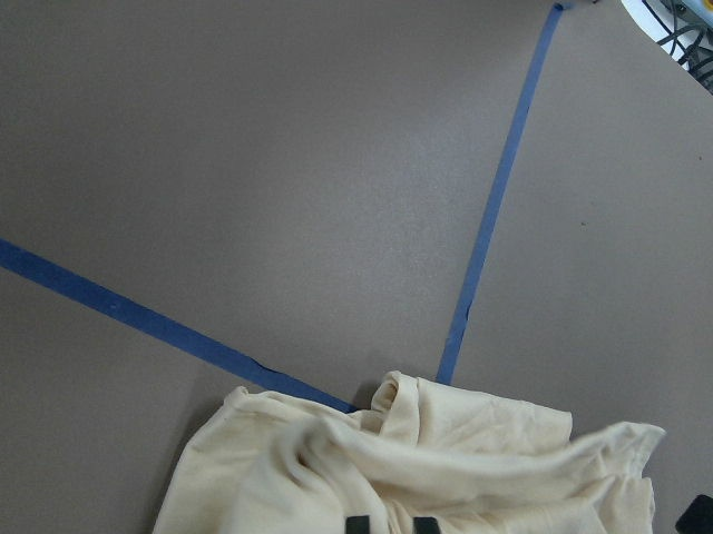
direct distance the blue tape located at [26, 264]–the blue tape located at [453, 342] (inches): 8.3
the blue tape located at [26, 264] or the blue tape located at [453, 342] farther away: blue tape located at [453, 342]
